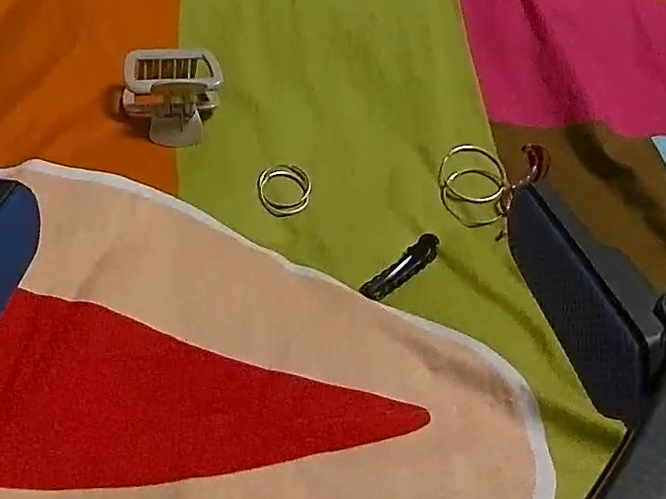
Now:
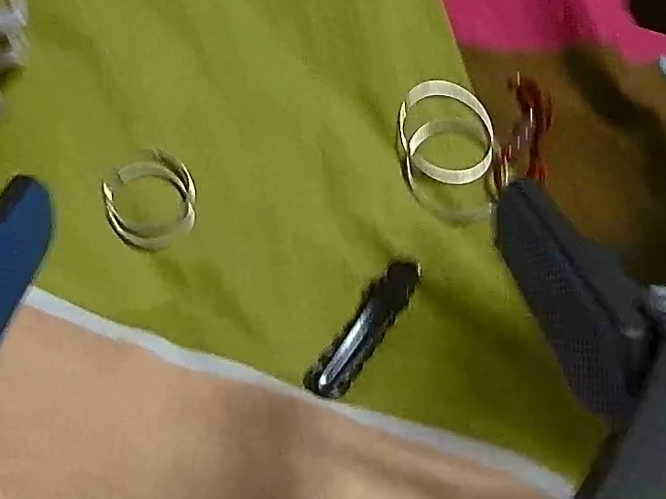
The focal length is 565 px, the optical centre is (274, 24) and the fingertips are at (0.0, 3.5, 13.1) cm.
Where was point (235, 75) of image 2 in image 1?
[340, 129]
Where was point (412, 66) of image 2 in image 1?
[455, 133]
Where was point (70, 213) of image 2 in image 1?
[235, 191]
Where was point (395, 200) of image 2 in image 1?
[432, 207]
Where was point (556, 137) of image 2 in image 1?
[551, 182]
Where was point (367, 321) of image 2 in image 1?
[404, 265]
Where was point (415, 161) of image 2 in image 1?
[449, 189]
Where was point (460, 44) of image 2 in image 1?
[490, 121]
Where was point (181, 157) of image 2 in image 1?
[304, 169]
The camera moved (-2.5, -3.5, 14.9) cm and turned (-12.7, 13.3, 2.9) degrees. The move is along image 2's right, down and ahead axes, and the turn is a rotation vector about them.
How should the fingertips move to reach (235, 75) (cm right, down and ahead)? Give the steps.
In image 1: (340, 129)
Lens distortion: small
Without the rotation = (340, 129) rotated by (12.7, -13.3, -2.9) degrees = (210, 2)
Parallax in y = 2 - 75 = -73 px
Pixels from centre = 2 - 24 = -22 px
Depth = (focal length × move down - pixels from centre × move ahead) / parallax = (565 × (-3.5) - (-22) × 14.9) / (-73) = (-1977.5 - (-327.8)) / (-73) = -1649.7 / (-73) = 22.6 cm
Right of the camera = (x - centre x) × depth / focal length = (235 - 274) × 22.6 / 565 = -1.6 cm
Down from the camera = (y - centre y) × depth / focal length = (75 - 24) × 22.6 / 565 = 2.0 cm
Offset = (right, down, depth) - fingertips = (-1.6, 2.0, 22.6) - (0.0, 3.5, 13.1) = (-1.6, -1.5, 9.5) cm
Would closing now pinch that exact spot? no
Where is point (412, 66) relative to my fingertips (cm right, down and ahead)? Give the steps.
In image 1: (455, 133)
Lens distortion: too large to triangulate
Estimated depth ≈ 24.8 cm
Right of the camera ≈ 6.2 cm
Down from the camera ≈ 1.9 cm
Offset = (right, down, depth) - fingertips = (6.2, 1.9, 24.8) - (0.0, 3.5, 13.1) = (6.2, -1.6, 11.7) cm
Would closing now pinch that exact spot? no
